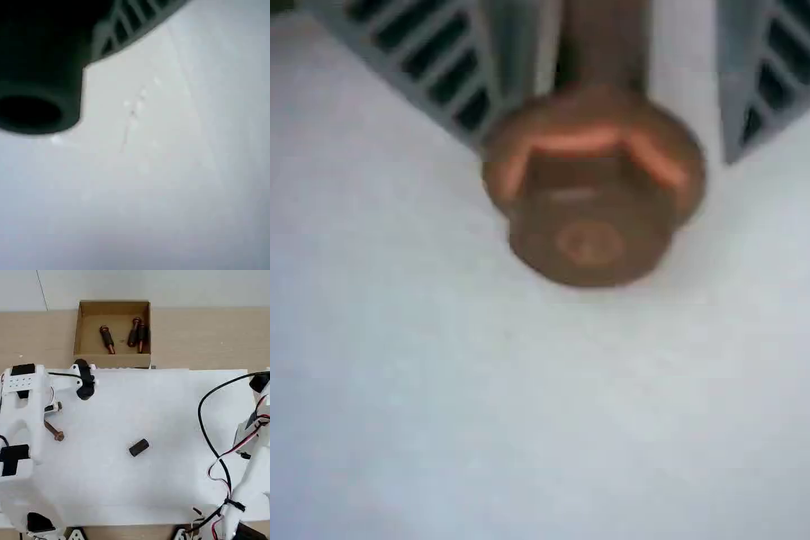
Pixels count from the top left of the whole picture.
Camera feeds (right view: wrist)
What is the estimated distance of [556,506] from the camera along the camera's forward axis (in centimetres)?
15.7

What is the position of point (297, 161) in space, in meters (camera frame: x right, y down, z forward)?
(-0.054, -0.024, 0.114)

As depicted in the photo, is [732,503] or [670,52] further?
[732,503]

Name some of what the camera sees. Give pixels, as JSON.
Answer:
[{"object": "copper hex bolt", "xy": [590, 219]}]

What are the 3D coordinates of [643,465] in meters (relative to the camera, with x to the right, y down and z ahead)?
(0.030, 0.056, 0.149)

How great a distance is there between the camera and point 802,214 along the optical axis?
0.116m

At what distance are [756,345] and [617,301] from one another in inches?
1.48

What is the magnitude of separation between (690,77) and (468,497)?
0.131m

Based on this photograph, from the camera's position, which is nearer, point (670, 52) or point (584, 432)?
point (670, 52)

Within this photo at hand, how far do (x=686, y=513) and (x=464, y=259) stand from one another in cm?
10.4

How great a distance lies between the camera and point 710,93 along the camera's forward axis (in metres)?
0.105

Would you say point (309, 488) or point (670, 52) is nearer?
point (670, 52)

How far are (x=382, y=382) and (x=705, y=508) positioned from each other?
10.2cm

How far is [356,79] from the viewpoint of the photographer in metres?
0.106

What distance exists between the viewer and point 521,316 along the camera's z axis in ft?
0.425

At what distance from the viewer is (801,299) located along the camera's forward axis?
0.125 metres

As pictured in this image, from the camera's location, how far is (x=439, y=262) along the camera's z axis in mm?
124

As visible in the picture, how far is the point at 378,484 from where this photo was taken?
6.15 inches
